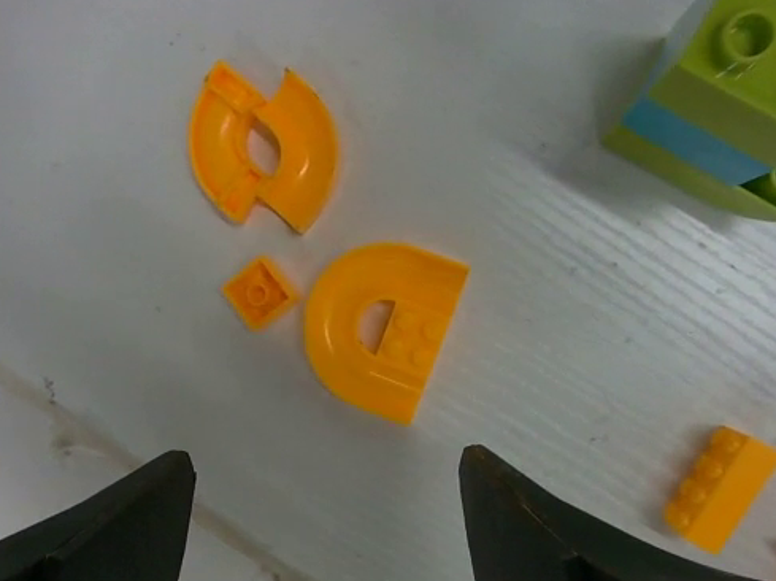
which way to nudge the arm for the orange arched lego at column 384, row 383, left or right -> right
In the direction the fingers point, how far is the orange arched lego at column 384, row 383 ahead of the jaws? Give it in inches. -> 1.3
